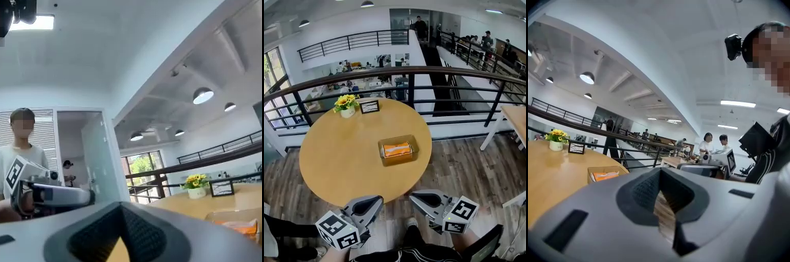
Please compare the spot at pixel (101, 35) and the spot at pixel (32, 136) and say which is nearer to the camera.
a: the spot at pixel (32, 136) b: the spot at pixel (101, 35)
a
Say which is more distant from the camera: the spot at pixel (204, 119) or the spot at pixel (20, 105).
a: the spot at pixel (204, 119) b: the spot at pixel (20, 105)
a
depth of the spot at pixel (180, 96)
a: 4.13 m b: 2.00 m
a
